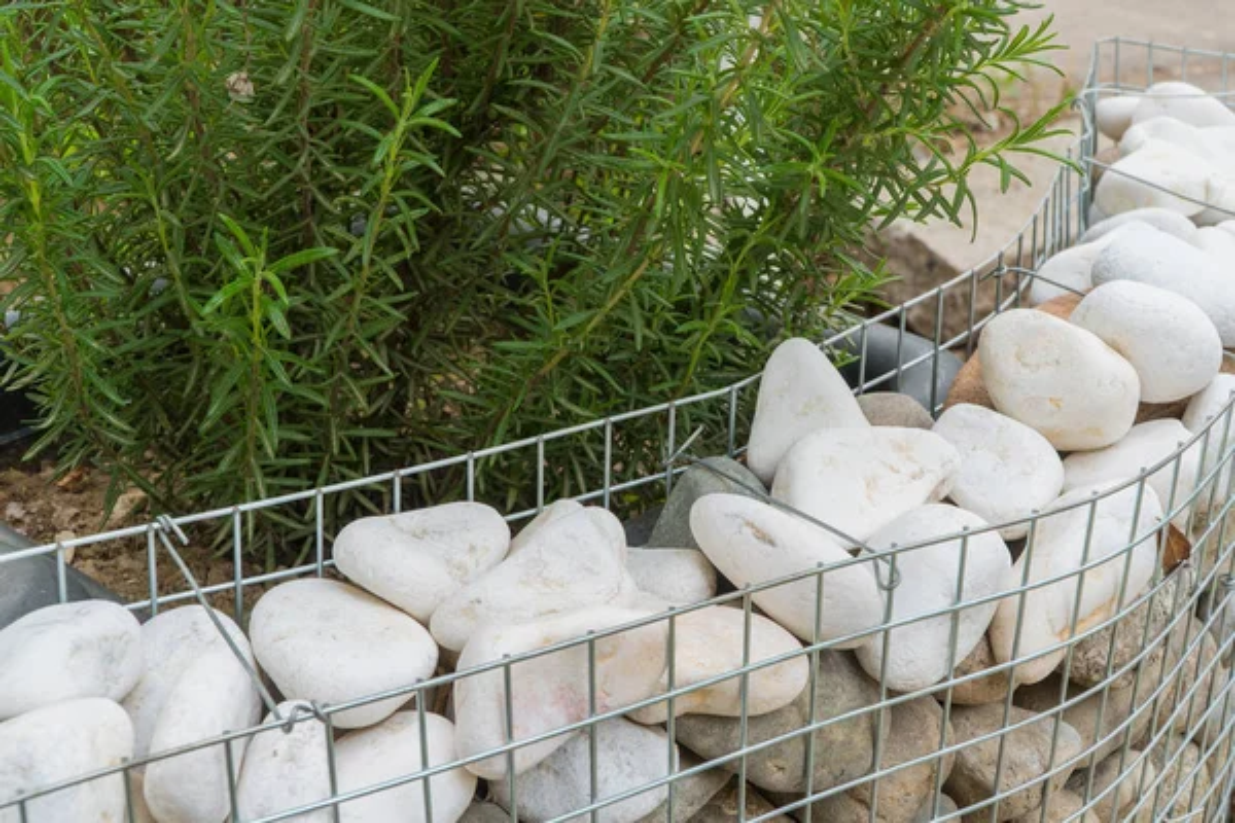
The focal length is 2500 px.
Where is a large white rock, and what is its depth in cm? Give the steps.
Pixel: (550, 682)
Edge pixels: (455, 729), (665, 626)
Size in the image = √((665 - 455)² + (729 - 626)²) = 234 px
Real size ≈ 13.0 cm
Depth = focal length · real size / size in the image = 2500 · 13.0 / 234 = 138.9 cm
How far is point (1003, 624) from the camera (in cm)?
154.9
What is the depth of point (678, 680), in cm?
141.5
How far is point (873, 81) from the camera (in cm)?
156.5
